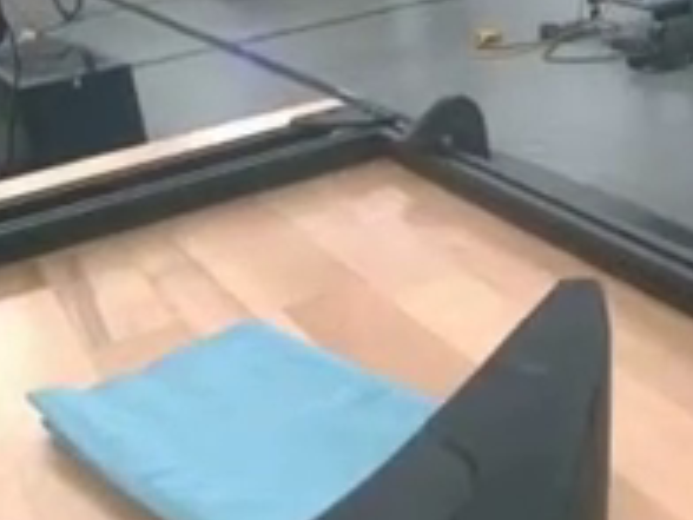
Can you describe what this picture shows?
A folded light blue cloth lies on a wooden tabletop edged with black rails, with a dark gripper part in the foreground and a grey floor with cables and equipment behind.
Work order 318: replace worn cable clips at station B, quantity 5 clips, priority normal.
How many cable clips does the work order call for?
5 clips
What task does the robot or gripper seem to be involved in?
folding or handling a cloth
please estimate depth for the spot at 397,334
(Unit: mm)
Somewhere near 561 millimeters.
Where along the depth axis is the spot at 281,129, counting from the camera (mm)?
I'd say 861 millimeters.
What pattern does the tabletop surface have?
wood grain in plank-like blocks
